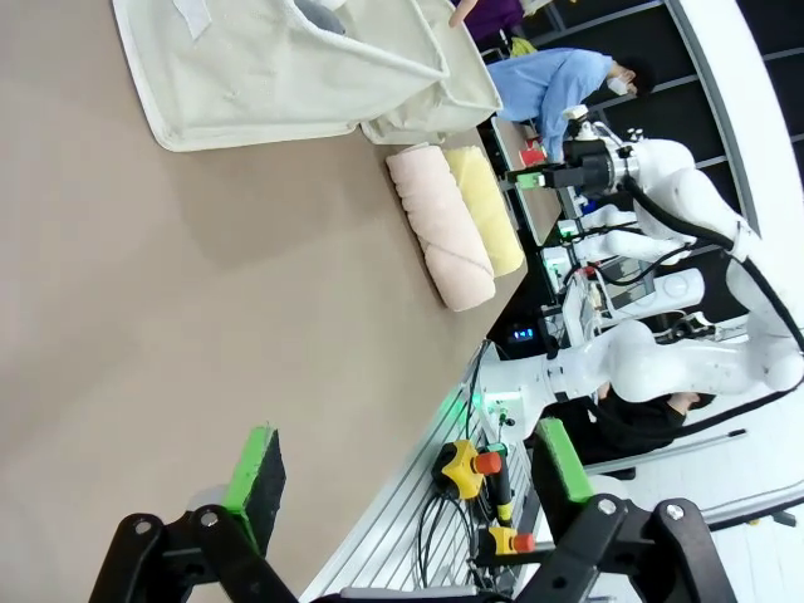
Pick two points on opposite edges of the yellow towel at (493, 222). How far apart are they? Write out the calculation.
Actual size ≈ 20.8 cm
Opposite edges: (463, 149), (514, 270)
Size in pixels = √((514 − 463)² + (270 − 149)²) = 131 px
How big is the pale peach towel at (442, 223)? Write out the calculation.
Actual size ≈ 20.9 cm
Opposite edges: (413, 149), (475, 305)
Size in pixels = √((475 − 413)² + (305 − 149)²) = 168 px
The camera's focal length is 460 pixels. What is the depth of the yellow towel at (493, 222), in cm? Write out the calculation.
Depth = focal length × actual size ÷ size in pixels = 460 × 20.8 ÷ 131 = 73.0 cm
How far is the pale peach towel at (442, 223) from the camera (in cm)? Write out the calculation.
Depth = focal length × actual size ÷ size in pixels = 460 × 20.9 ÷ 168 = 57.2 cm
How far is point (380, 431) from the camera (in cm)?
40.6
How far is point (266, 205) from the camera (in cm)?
35.5
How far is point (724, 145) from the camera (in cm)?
336.7
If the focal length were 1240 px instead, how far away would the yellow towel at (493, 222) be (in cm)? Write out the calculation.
Depth = focal length × actual size ÷ size in pixels = 1240 × 20.8 ÷ 131 = 196.9 cm
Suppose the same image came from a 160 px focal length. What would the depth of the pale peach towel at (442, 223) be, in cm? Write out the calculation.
Depth = focal length × actual size ÷ size in pixels = 160 × 20.9 ÷ 168 = 19.9 cm
